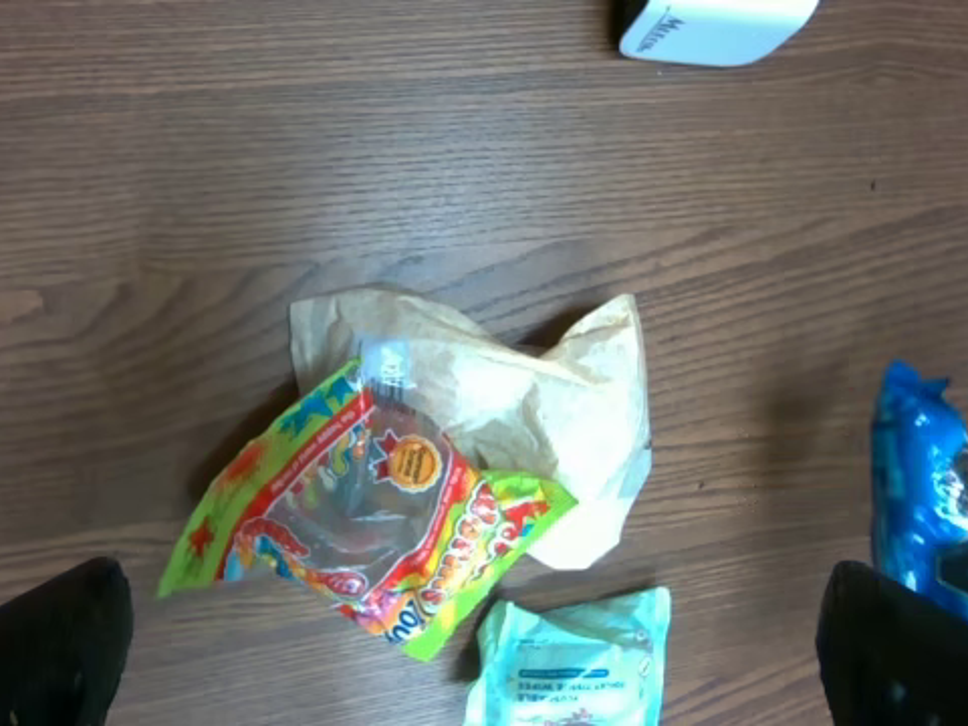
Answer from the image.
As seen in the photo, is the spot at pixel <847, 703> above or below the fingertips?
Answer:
below
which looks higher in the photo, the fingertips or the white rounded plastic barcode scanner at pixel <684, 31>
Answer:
the white rounded plastic barcode scanner at pixel <684, 31>
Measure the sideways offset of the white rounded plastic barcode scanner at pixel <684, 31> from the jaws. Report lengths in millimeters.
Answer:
113 millimeters right
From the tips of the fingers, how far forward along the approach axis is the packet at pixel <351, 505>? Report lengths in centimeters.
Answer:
about 16.2 centimeters
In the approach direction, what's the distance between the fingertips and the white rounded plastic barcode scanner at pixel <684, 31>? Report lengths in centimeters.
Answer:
about 30.6 centimeters
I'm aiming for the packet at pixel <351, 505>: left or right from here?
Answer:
left
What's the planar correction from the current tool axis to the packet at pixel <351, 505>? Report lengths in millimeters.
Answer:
49 millimeters left, 111 millimeters down
